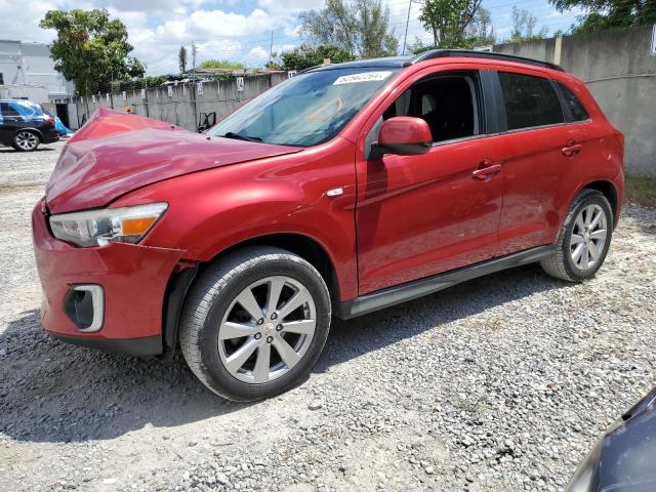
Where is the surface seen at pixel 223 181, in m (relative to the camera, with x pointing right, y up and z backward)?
(-0.49, 0.30, -2.55)

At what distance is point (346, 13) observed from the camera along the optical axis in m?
47.0

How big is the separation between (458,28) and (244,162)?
19860 mm

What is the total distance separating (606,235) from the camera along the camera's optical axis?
4.44m

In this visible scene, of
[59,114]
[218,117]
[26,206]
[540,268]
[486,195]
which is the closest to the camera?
[486,195]

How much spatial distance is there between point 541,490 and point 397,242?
1448mm

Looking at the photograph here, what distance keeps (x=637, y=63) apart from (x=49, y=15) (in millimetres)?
36939

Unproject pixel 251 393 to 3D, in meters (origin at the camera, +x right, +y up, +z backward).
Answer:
(-0.38, -0.74, -2.72)

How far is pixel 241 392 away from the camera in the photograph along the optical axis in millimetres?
2684

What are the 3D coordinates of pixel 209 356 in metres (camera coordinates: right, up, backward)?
(-0.56, -0.52, -2.54)

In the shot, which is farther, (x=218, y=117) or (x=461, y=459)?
(x=218, y=117)

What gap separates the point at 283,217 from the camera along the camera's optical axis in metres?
2.65

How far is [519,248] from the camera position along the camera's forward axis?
3881 mm

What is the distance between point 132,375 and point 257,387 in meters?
0.82

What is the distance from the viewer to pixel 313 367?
3105 mm

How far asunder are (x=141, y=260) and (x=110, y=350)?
1.55 ft

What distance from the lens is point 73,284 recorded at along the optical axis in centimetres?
246

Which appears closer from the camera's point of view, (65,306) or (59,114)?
(65,306)

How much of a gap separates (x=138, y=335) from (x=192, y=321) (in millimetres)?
246

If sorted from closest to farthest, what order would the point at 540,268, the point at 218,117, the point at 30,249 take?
the point at 540,268
the point at 30,249
the point at 218,117

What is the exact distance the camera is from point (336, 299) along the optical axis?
9.86 ft

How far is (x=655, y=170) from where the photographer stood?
28.1 feet

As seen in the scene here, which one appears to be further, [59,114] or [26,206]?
[59,114]
